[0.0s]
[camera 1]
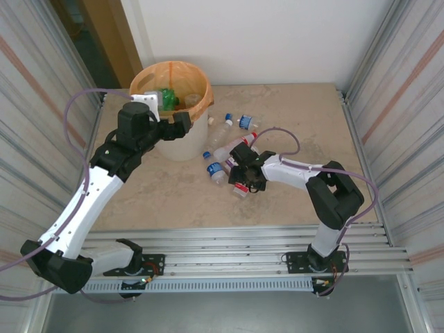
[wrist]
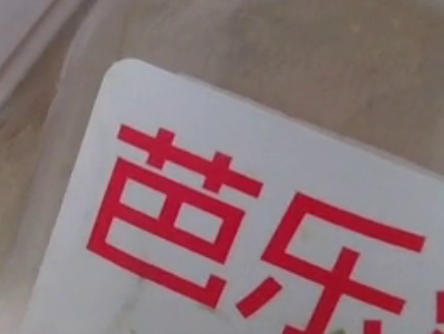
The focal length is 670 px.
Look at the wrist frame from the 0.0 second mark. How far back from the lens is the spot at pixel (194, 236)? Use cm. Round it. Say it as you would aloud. Six centimetres.
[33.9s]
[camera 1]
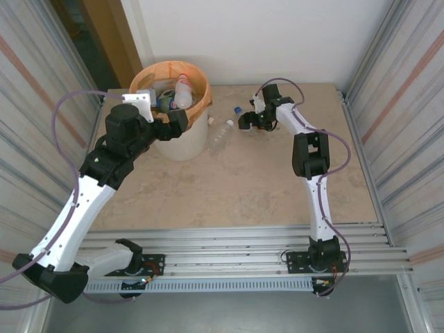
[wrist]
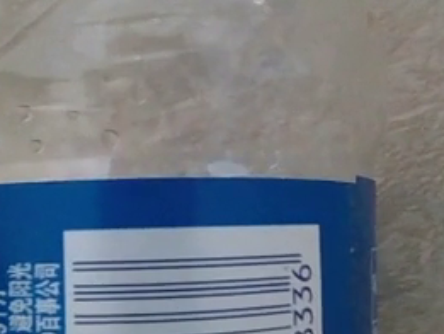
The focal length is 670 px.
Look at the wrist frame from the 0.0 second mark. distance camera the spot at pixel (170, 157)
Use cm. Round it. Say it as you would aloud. Six centimetres.
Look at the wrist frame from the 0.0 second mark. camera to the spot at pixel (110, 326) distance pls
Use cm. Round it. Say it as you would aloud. Six centimetres.
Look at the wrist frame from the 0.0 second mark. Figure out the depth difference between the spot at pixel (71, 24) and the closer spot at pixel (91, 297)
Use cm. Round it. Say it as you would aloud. Four centimetres.
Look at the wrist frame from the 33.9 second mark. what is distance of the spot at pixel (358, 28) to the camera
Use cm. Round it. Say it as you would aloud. Ten centimetres.
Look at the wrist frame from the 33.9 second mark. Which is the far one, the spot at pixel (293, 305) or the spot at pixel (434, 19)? The spot at pixel (434, 19).
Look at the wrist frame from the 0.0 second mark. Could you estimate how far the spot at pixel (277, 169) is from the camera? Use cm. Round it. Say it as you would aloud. Six centimetres.
